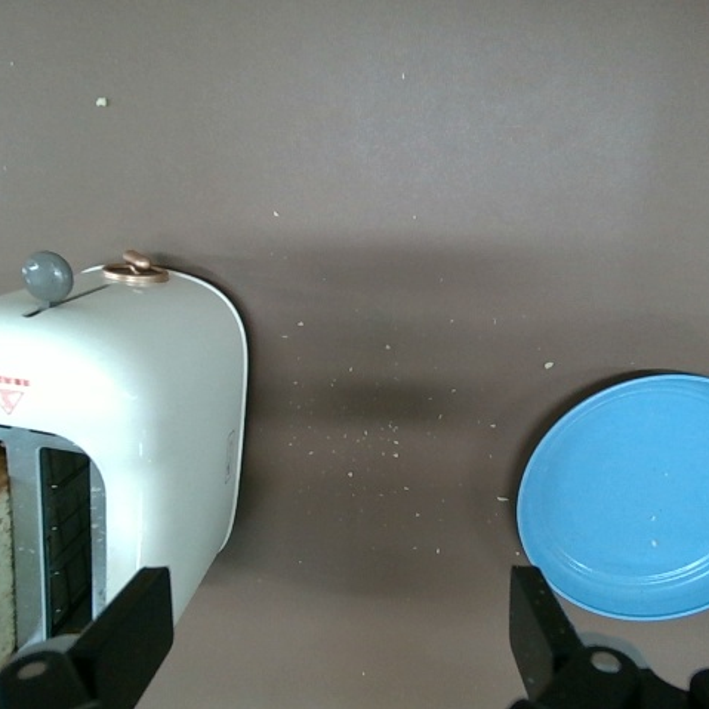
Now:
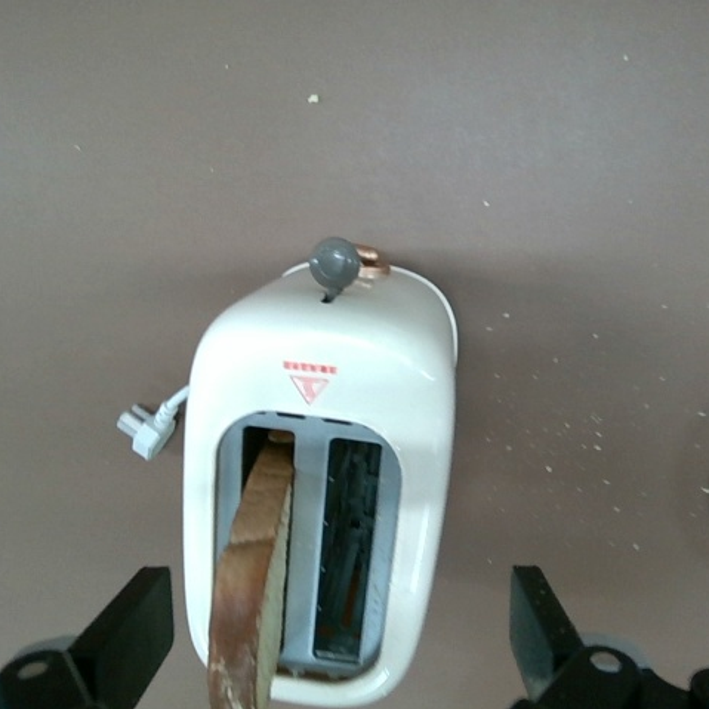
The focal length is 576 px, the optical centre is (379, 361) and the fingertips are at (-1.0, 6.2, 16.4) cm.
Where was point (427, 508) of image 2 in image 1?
[136, 519]
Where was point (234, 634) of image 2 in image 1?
out of view
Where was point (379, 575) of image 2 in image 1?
[99, 580]
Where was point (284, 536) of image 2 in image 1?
out of view
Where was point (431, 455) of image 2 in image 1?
[134, 470]
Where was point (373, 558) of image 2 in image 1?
[93, 564]
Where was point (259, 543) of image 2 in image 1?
out of view
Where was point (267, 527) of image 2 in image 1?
out of view
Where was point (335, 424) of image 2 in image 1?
[40, 434]
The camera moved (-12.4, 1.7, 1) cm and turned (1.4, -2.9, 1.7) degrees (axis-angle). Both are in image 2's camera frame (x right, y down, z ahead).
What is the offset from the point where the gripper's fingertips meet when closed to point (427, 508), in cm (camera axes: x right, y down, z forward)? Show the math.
In image 1: (136, 519)
Lens distortion: small
With the camera's turn undone = (136, 519) rotated by (-1.4, 2.9, -1.7) degrees = (173, 538)
Shift in x = 173 − 427 = -254 px
Pixels from centre = 173 − 379 = -206 px
Depth = (focal length × move right − pixels from centre × move ahead) ÷ shift = (576 × (-12.4) − (-206) × 1) ÷ (-254) = (-7142.4 − (-206)) ÷ (-254) = -6936.4 ÷ (-254) = 27.3 cm
Right of the camera = (x − centre x) × depth ÷ focal length = (427 − 379) × 27.3 ÷ 576 = 2.3 cm
Down from the camera = (y − centre y) × depth ÷ focal length = (508 − 361) × 27.3 ÷ 576 = 7.0 cm
Offset = (right, down, depth) − fingertips = (2.3, 7.0, 27.3) − (-1.0, 6.2, 16.4) = (3.3, 0.8, 10.9) cm
Would closing now pinch that exact spot? no
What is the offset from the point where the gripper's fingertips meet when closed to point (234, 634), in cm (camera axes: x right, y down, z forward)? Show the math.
In image 1: out of view, so can't triangulate
Depth by eye ≈ 21.5 cm
Right of the camera = (x − centre x) × depth ÷ focal length = (234 − 379) × 21.5 ÷ 576 = -5.4 cm
Down from the camera = (y − centre y) × depth ÷ focal length = (634 − 361) × 21.5 ÷ 576 = 10.2 cm
Offset = (right, down, depth) − fingertips = (-5.4, 10.2, 21.5) − (-1.0, 6.2, 16.4) = (-4.4, 4.0, 5.1) cm
Would closing now pinch that exact spot? no
